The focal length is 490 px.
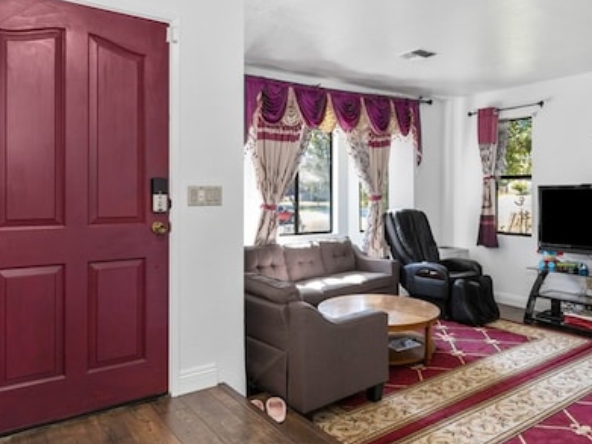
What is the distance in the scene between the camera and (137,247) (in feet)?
8.27

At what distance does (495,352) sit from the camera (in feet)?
13.3

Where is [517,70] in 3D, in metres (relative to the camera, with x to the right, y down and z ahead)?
(2.28, -1.56, 4.80)

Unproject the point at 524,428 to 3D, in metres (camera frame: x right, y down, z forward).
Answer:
(1.30, 1.16, 2.79)

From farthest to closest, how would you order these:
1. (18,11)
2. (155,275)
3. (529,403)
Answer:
(529,403) > (155,275) > (18,11)

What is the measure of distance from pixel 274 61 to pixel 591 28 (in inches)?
107

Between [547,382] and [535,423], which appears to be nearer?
[535,423]

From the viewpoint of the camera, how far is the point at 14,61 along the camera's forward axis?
2.19m

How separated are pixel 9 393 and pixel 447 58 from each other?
4.11 meters

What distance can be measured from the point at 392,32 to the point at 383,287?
2517 mm

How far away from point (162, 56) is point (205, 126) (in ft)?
1.37

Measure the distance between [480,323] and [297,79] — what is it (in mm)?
3152

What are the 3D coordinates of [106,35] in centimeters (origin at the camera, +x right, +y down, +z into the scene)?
(-93, -92, 239)

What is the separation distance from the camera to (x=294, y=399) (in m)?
2.81

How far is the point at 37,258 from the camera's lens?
7.48 ft

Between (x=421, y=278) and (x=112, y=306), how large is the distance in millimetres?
3444

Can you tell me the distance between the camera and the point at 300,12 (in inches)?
133

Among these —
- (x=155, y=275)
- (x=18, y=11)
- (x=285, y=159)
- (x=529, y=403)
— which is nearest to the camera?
(x=18, y=11)

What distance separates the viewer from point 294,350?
9.13 ft

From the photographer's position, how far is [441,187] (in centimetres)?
627

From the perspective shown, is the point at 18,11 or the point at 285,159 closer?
the point at 18,11

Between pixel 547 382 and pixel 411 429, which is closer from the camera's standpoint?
pixel 411 429

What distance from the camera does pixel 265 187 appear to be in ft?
16.1
